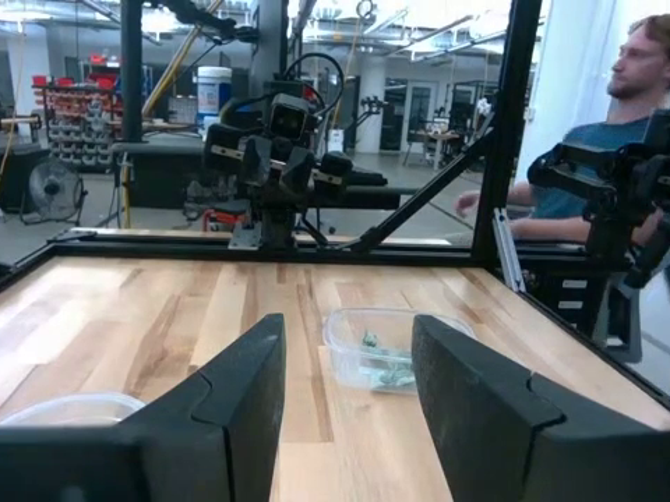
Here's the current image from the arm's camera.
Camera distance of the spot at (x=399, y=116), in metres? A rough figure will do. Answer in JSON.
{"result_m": 4.19}

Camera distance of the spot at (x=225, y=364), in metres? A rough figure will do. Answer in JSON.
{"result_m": 0.08}

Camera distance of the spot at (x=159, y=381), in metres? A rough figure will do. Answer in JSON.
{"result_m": 0.39}

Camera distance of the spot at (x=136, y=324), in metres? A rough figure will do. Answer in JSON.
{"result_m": 0.48}

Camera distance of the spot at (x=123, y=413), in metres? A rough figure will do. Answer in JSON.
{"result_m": 0.35}

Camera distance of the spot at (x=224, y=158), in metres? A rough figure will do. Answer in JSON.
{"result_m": 0.56}

